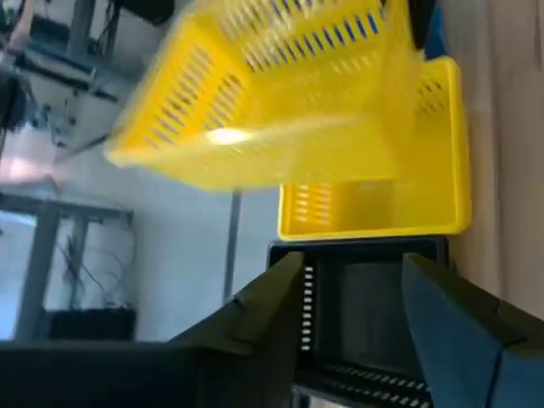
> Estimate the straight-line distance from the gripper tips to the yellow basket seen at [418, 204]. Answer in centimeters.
21.6 cm
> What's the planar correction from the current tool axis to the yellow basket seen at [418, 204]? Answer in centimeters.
right 6.8 cm, then down 4.9 cm
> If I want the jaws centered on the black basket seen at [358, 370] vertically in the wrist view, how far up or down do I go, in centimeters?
down 17.1 cm
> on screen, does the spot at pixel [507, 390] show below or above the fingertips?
below
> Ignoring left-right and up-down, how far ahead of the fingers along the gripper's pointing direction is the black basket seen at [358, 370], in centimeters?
13.9 cm
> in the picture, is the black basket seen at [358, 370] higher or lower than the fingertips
lower
